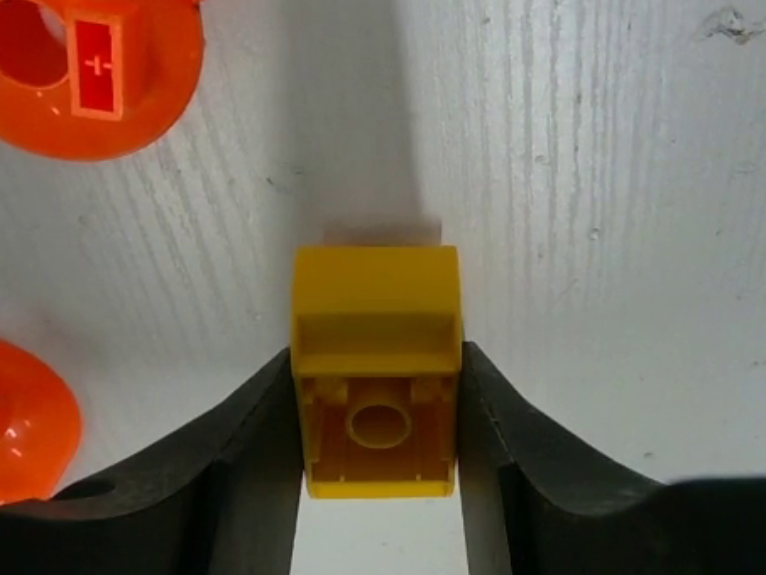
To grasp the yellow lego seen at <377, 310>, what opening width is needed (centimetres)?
3.0 cm

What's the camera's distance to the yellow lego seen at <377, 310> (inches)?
4.8 in

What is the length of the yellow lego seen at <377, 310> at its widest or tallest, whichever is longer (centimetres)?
5.1 cm

